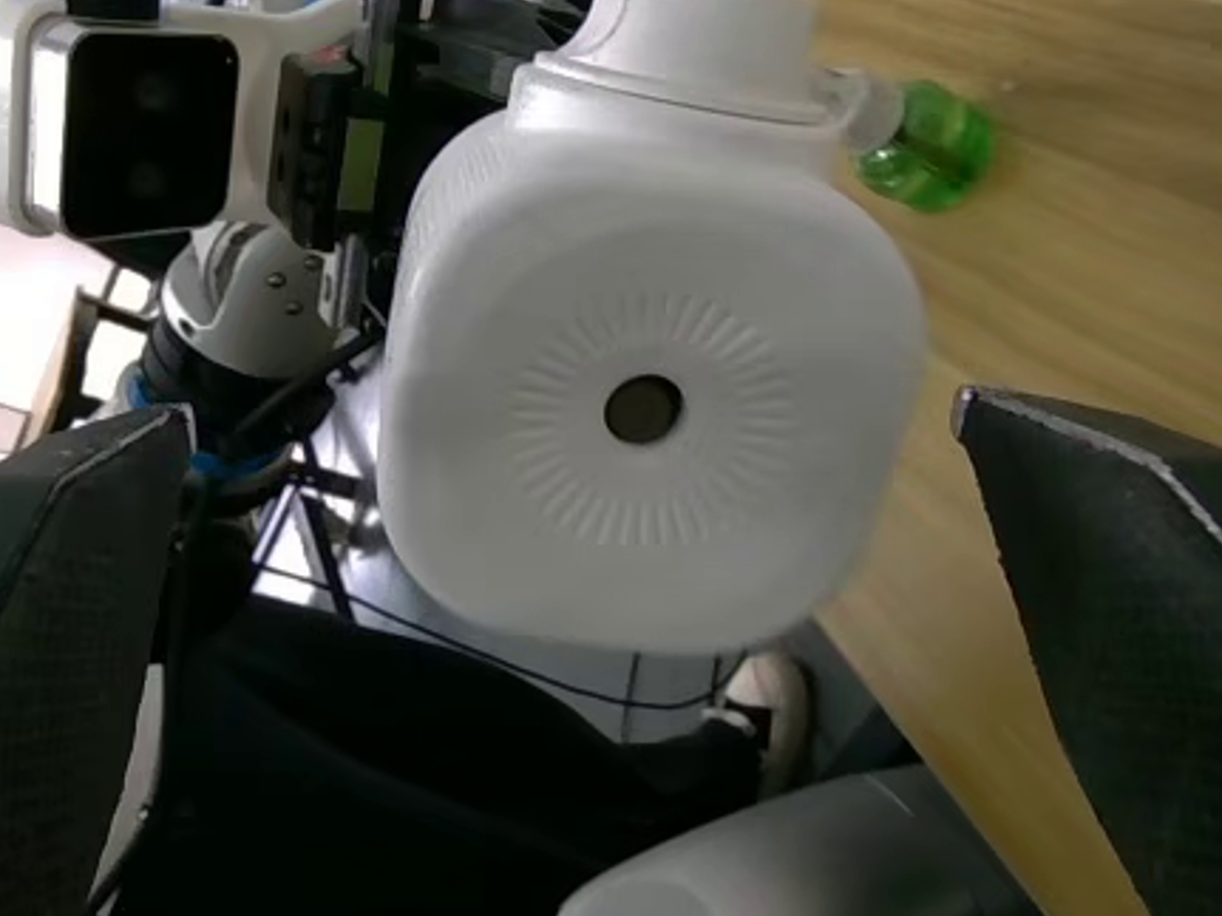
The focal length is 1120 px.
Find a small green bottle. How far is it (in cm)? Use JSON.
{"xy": [934, 160], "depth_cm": 40.3}
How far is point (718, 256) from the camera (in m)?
0.105
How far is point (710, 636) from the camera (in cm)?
12.2
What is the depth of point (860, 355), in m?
0.110
